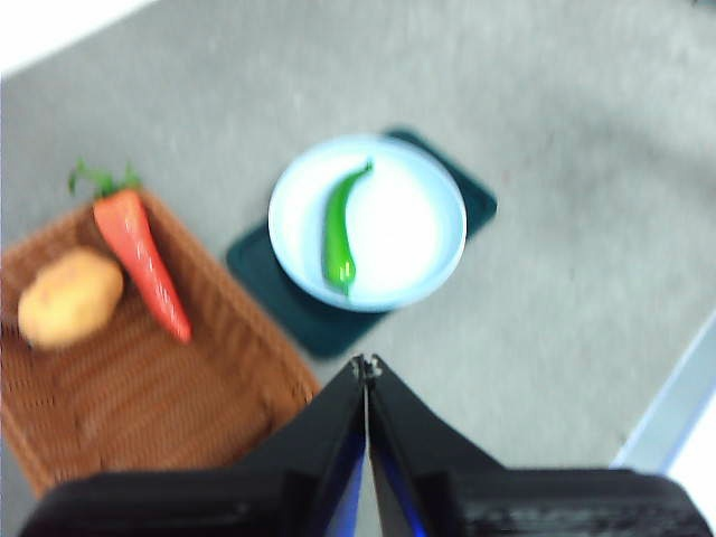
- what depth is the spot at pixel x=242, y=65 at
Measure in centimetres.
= 66.1
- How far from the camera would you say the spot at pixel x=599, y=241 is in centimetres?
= 55.4
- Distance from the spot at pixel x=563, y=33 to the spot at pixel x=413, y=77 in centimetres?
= 23.8
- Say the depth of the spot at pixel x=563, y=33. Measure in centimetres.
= 72.0
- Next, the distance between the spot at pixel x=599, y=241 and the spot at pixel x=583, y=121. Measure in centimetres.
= 17.9
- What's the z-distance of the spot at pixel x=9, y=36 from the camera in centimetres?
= 60.9
